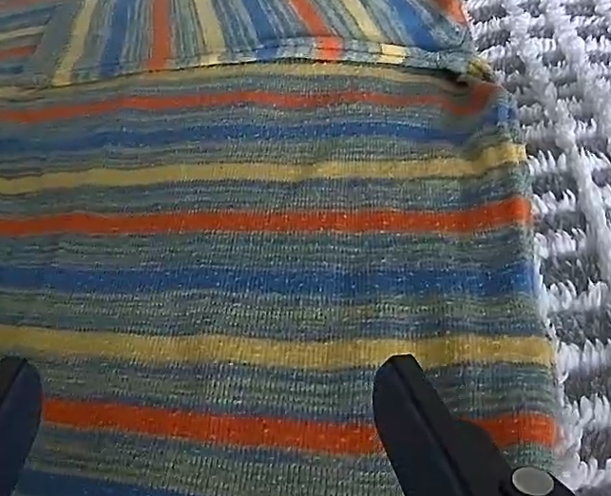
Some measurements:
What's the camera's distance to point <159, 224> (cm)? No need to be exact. 21 centimetres.
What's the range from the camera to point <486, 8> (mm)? It's 296 millimetres away.
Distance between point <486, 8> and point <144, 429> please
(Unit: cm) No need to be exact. The distance is about 27 centimetres.
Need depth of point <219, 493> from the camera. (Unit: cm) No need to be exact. Somewhere near 14 centimetres.
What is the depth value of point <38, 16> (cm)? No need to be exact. It's about 34 centimetres away.
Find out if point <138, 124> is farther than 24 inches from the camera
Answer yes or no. no
